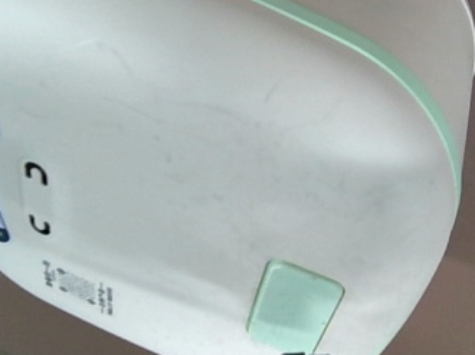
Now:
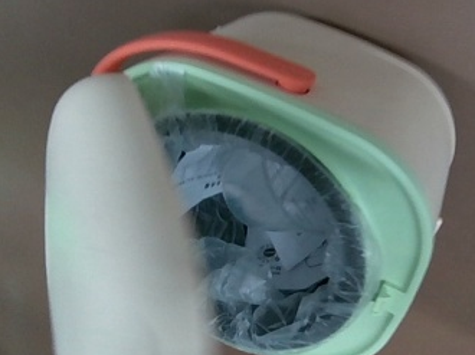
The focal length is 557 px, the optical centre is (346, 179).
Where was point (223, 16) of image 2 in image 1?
out of view
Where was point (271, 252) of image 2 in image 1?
moved
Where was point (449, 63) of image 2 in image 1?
out of view
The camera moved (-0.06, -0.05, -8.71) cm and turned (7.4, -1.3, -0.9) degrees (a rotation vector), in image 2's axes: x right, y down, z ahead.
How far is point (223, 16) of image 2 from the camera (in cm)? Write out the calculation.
Match in image 1: out of view, so can't triangulate
Depth: about 41.6 cm
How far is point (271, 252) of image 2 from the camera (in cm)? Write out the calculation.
Match in image 1: it moved, so can't triangulate
Depth: about 29.0 cm
